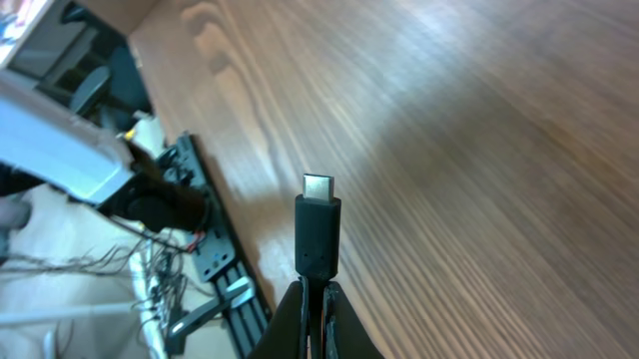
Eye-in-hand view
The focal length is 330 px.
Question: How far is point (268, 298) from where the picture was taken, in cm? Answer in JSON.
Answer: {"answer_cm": 40.1}

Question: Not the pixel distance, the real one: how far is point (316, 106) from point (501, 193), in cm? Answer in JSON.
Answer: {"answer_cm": 24.7}

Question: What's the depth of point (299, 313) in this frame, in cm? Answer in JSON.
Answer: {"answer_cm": 7.5}

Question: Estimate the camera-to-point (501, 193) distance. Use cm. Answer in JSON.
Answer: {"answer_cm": 30.7}

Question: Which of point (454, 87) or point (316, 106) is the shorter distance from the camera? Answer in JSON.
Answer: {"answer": "point (454, 87)"}

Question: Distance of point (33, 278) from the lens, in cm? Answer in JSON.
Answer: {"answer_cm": 208.6}

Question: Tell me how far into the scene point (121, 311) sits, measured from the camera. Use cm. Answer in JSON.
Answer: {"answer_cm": 158.9}

